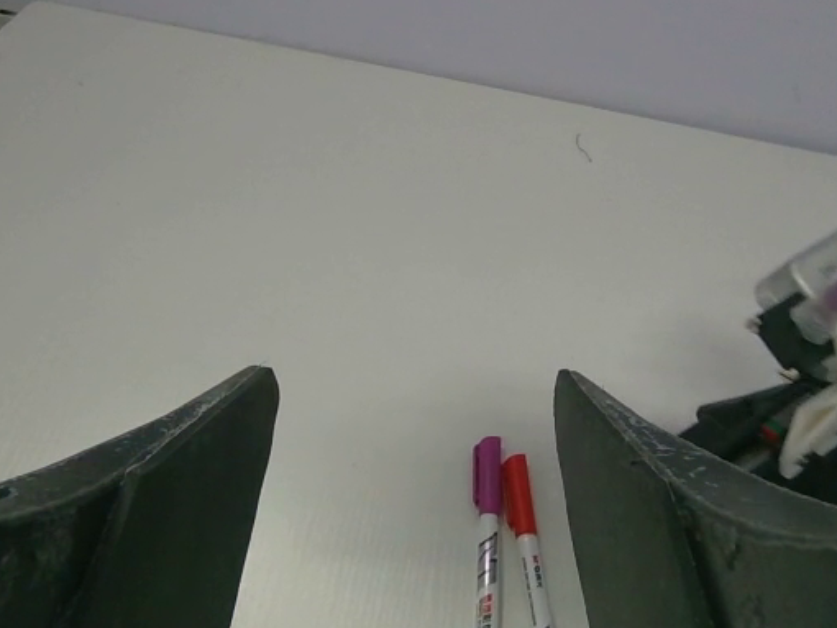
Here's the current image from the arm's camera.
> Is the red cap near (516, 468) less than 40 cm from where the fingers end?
yep
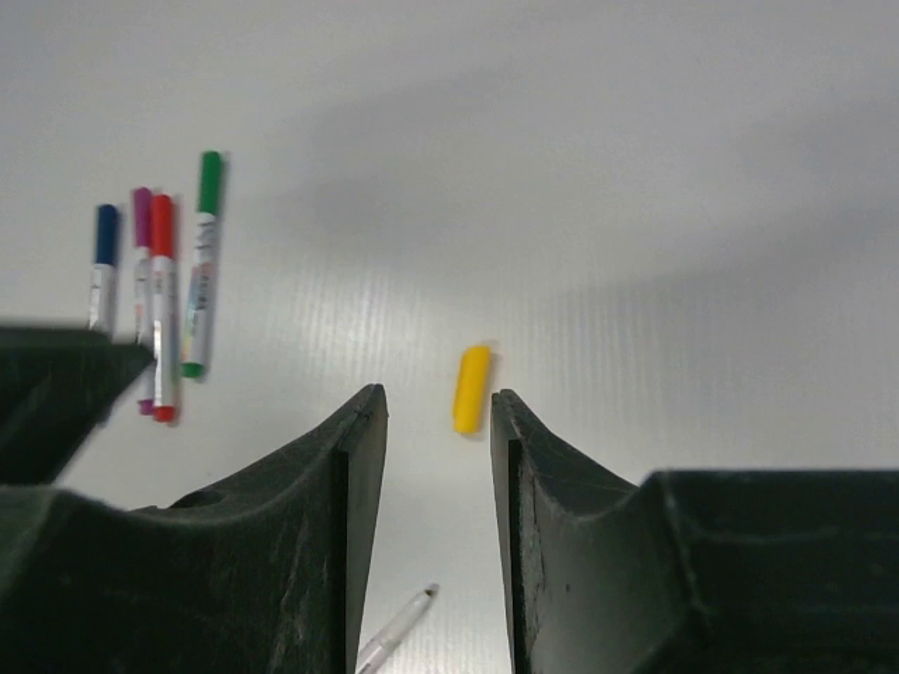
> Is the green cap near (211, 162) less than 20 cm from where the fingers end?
nope
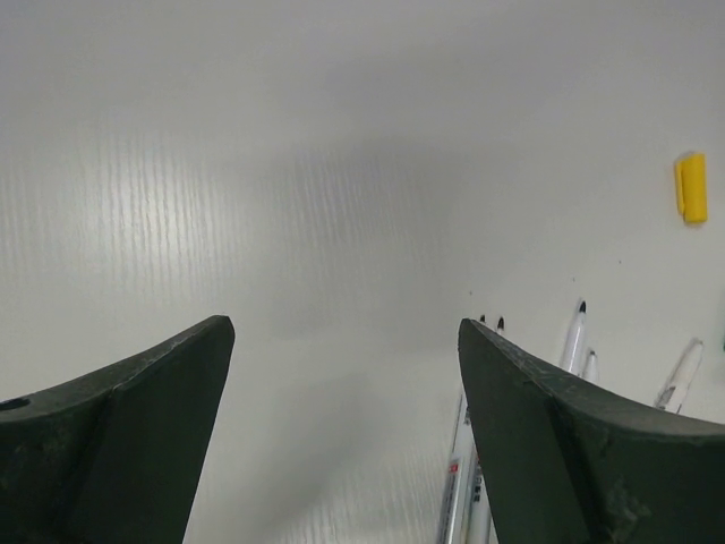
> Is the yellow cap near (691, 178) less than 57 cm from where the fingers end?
yep
